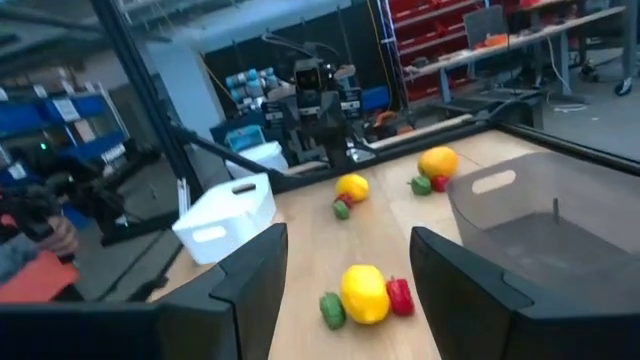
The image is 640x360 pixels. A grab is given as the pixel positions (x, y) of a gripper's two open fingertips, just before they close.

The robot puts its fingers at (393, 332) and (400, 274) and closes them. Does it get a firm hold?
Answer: No

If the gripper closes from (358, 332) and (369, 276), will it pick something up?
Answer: Yes

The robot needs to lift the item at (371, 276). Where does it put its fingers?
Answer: [[335, 312], [398, 292]]

